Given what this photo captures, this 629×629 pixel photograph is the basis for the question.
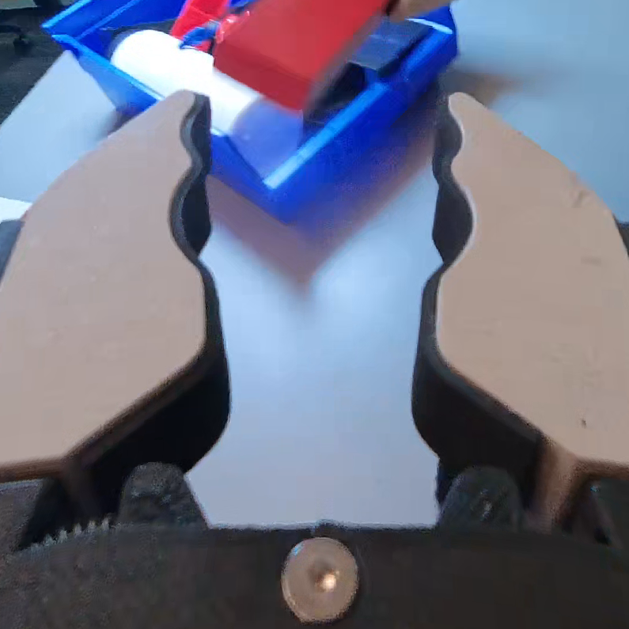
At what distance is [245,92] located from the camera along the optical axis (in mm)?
436

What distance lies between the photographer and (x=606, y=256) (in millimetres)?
87

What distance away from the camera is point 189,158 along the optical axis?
0.333 feet

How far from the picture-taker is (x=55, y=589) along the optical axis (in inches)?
2.24

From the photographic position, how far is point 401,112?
49.5 centimetres

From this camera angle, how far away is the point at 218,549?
0.193 feet
